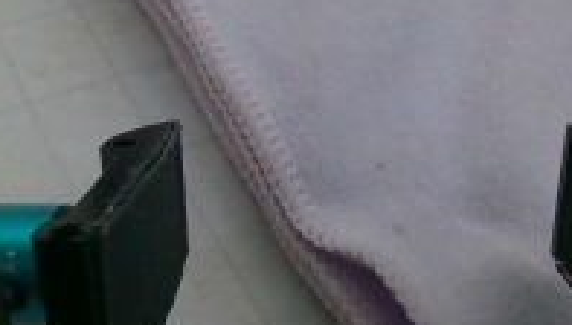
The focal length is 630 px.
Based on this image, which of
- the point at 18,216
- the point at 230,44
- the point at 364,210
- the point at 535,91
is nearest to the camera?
the point at 18,216

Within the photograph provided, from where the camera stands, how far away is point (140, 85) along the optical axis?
0.475ft

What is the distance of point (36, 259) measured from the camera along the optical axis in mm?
68

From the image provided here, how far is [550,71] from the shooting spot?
16.4cm

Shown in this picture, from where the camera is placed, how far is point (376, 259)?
9.0 centimetres

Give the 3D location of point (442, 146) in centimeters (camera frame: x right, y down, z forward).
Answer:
(3.4, -0.4, 13.6)

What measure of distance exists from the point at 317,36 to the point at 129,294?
91mm

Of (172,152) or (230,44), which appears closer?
(172,152)

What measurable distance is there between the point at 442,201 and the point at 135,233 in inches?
2.53

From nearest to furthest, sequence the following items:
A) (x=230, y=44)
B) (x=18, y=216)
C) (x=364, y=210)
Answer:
(x=18, y=216) → (x=364, y=210) → (x=230, y=44)

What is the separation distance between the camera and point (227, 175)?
0.136m

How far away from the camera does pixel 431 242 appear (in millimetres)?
104

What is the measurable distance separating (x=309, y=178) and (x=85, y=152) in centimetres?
4.7

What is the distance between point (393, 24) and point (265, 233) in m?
0.064

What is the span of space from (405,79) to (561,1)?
6.6cm

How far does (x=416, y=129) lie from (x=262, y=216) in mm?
41

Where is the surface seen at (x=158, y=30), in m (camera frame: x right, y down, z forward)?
(-0.031, -0.032, 0.155)

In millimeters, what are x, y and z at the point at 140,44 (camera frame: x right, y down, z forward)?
(-35, -28, 151)

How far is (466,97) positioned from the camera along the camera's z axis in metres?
0.147

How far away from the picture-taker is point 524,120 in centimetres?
14.8

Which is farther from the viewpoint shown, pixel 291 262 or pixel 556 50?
pixel 556 50

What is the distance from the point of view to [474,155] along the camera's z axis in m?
0.133

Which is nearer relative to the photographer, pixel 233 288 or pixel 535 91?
pixel 233 288
